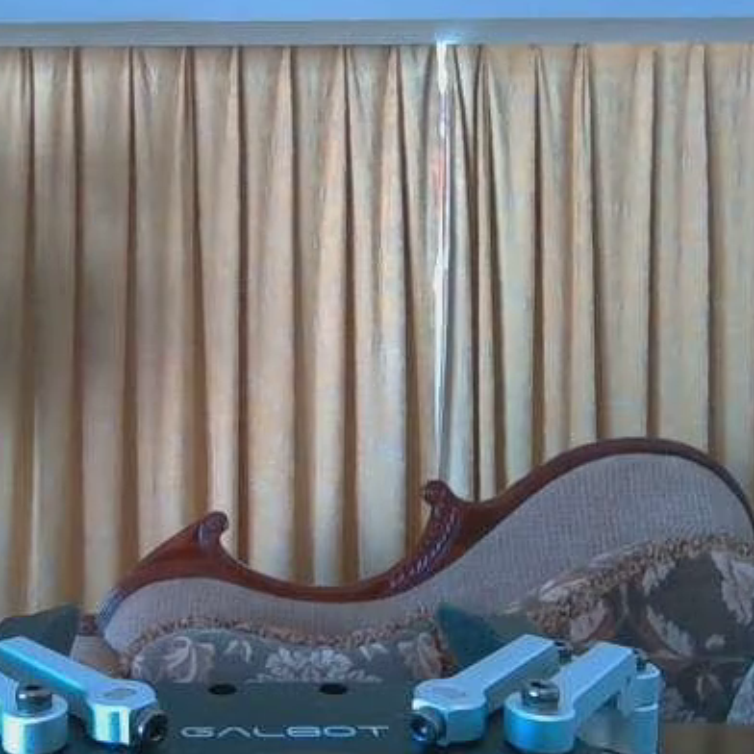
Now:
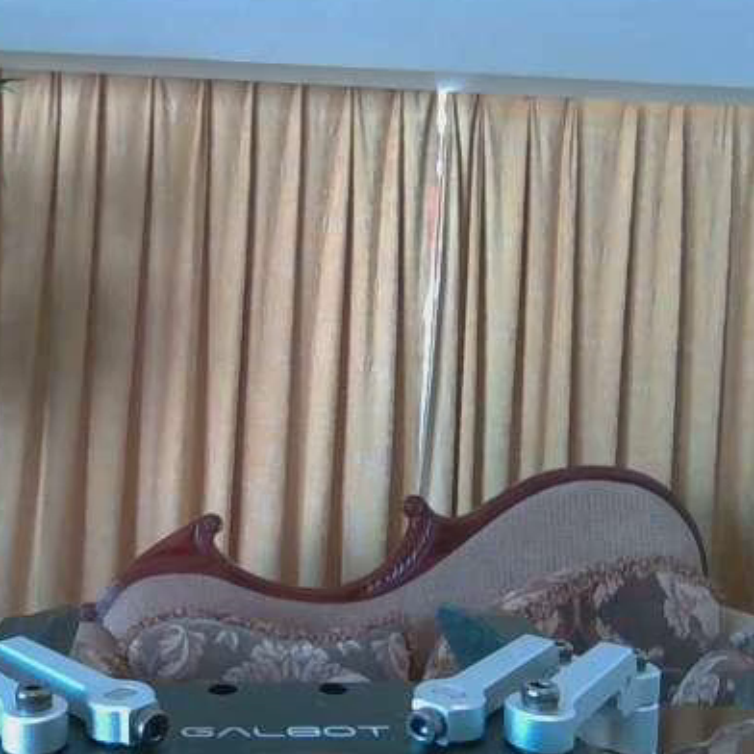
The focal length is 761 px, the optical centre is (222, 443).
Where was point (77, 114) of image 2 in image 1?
[52, 92]
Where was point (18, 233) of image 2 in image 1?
out of view
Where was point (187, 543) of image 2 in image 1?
[191, 544]
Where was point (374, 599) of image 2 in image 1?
[398, 595]
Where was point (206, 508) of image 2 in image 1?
[211, 506]
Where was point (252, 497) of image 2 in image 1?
[260, 491]
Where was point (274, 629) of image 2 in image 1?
[289, 636]
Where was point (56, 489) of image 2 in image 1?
[51, 493]
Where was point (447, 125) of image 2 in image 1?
[448, 81]
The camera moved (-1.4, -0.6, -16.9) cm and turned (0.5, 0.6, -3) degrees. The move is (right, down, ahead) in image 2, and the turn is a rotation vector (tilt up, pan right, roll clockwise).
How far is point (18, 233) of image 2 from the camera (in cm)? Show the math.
Same point in image 1: out of view, so can't triangulate
Depth: about 262.9 cm
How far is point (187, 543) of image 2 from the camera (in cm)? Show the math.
Same point in image 1: (191, 544)
Lens distortion: small
Without the rotation = (191, 544) rotated by (-0.5, -0.6, 3) degrees = (178, 549)
Parallax in x = 178 - 187 = -9 px, too small to triangulate
Depth: about 206.3 cm
